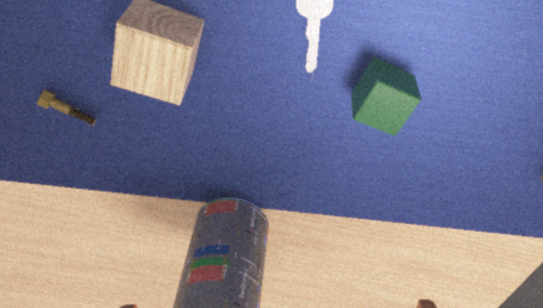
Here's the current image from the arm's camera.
**Question:** Going by depth from the camera, is the bolt at <63, 107> the nearer one relative to the block at <155, 50>? Return a boolean.
**Answer:** False

**Question:** distance camera the key at <313, 10>
In centimetres, please.
**Answer:** Approximately 25.0 cm.

**Question:** Find the distance between the cube at <384, 97> and the camera. In centimetres, please.
**Answer:** Approximately 25.0 cm.

**Question:** does the spot at <158, 25> exceed 60 cm in distance from the camera
Return a boolean.
**Answer:** False

**Question:** Along the viewing direction, how far away is the spot at <357, 13>, in centimetres?
**Answer:** Approximately 25.2 cm.

